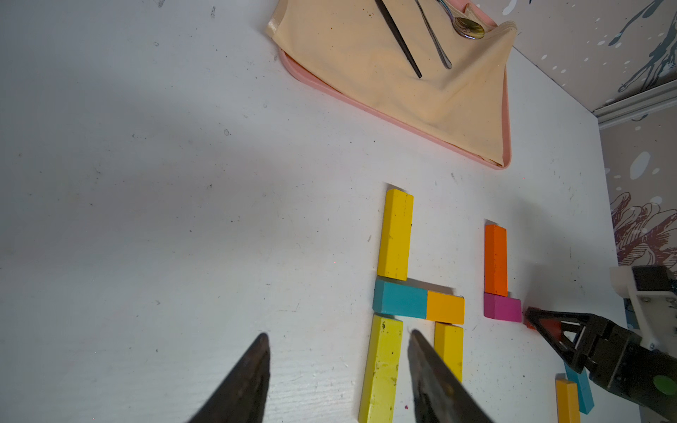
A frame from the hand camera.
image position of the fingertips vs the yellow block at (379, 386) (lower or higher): higher
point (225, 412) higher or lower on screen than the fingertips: lower
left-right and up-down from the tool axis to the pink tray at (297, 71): left by 4 cm and up by 9 cm
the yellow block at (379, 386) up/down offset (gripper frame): down by 15 cm
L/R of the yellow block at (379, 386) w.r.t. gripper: right
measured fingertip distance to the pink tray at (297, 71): 23 cm
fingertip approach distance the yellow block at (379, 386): 6 cm
